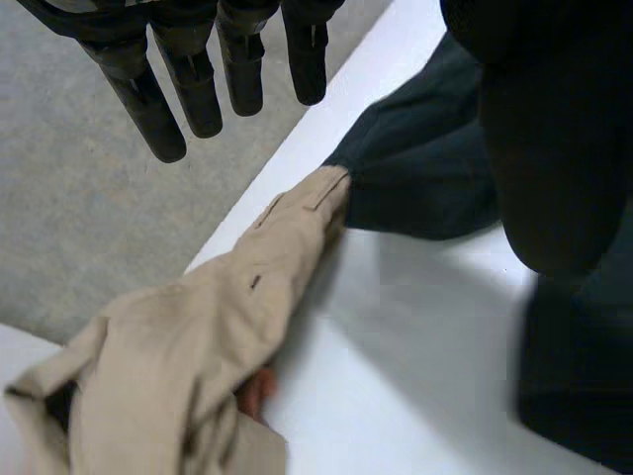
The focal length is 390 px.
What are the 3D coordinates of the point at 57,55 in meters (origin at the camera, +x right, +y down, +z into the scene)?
(-0.350, -0.250, 0.519)

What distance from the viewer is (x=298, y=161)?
0.57 metres

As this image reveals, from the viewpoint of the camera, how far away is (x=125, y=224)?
0.62 m

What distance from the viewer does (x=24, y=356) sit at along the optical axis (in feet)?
1.79

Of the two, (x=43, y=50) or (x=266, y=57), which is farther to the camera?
(x=266, y=57)

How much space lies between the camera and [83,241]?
1.965ft

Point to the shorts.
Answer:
(426, 168)

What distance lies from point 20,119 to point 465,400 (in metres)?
0.63

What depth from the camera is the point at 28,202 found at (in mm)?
555

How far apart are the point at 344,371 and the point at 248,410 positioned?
0.269 ft

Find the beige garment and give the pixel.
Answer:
(198, 366)

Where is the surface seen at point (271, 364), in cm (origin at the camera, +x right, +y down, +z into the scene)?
(-4.0, 10.7, 33.4)

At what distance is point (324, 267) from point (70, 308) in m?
0.49

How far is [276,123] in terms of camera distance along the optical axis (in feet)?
2.18

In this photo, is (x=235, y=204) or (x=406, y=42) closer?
(x=406, y=42)

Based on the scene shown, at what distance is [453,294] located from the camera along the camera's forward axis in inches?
9.70

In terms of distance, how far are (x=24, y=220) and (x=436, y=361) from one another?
605mm

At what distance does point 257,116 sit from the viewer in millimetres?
649

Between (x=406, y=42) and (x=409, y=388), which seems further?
(x=406, y=42)
